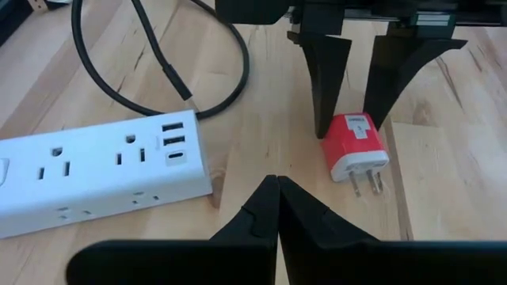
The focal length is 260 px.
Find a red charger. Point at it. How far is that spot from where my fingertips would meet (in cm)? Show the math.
Where the fingertips would meet: at (279, 189), depth ≈ 11.0 cm
Red charger: at (354, 150), depth ≈ 16.6 cm
Forward = object depth − fingertip depth = 16.6 − 11.0 = 5.6 cm
Right of the fingertips ≈ 5.4 cm
Down from the fingertips ≈ -1.5 cm
Straight-line distance = √(forward² + right² + down²) = √(5.6² + 5.4² + (-1.5)²) = 7.9 cm
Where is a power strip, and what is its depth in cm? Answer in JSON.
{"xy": [97, 171], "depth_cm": 14.1}
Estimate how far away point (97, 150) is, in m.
0.146
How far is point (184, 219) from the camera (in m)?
0.167
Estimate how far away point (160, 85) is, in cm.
22.3
